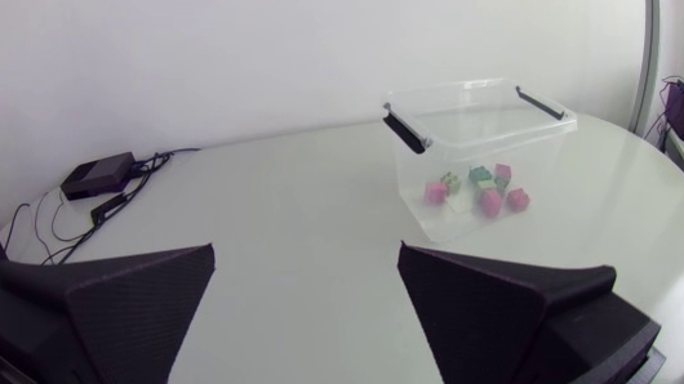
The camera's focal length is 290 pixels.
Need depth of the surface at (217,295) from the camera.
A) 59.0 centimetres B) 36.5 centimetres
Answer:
B) 36.5 centimetres
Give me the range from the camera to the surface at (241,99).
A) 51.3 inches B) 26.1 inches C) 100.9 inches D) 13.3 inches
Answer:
B) 26.1 inches
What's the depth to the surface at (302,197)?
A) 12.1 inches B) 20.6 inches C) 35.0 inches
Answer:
B) 20.6 inches
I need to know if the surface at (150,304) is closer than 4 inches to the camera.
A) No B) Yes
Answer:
B) Yes
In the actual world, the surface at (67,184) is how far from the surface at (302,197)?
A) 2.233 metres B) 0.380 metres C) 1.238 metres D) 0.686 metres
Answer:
D) 0.686 metres
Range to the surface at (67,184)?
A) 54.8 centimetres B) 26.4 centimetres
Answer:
A) 54.8 centimetres
